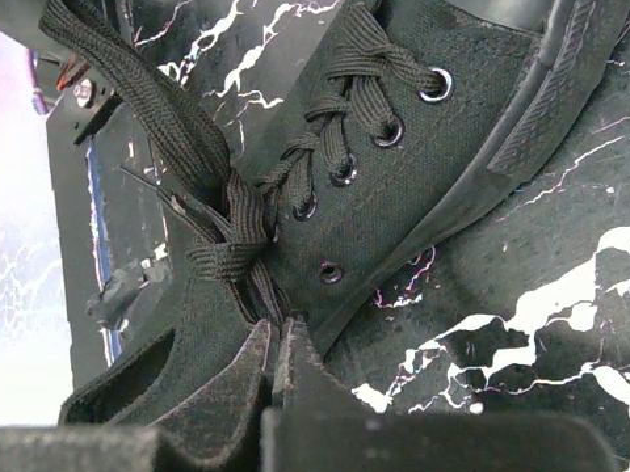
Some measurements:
Operator: I'd like the distance from the camera to the point at <188, 117>. Measure in cm.
Robot: 17.4
Operator: What's the camera depth reading for the point at <76, 240> (cm)?
Robot: 38.6
Operator: closest to cam between the point at <67, 196> and the point at <505, 152>?
Robot: point at <505, 152>
Operator: camera to the point at <138, 365> distance pls
Measure in cm.
Robot: 20.6
Operator: camera distance: the point at <574, 300> less than the point at <257, 175>?
Robot: yes
